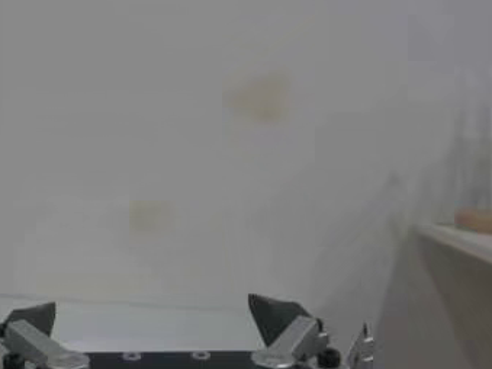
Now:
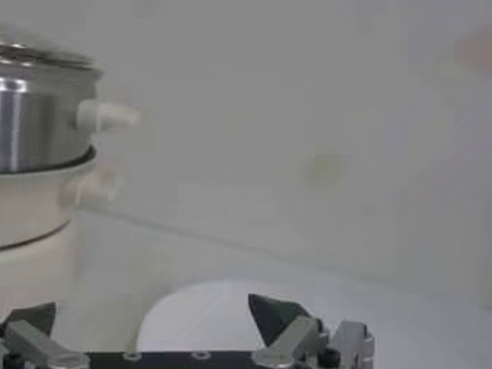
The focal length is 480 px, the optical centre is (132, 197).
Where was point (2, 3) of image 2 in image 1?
out of view
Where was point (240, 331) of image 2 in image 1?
out of view
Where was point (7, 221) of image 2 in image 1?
out of view
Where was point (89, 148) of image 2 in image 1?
out of view
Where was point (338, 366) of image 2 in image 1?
on the gripper
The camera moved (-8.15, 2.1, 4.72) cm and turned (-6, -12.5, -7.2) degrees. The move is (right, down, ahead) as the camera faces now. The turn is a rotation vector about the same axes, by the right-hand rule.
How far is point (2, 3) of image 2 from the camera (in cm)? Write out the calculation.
In image 1: out of view, so can't triangulate
Estimated depth ≈ 71.6 cm
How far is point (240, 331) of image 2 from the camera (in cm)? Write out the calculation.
In image 1: out of view, so can't triangulate
Estimated depth ≈ 45.1 cm
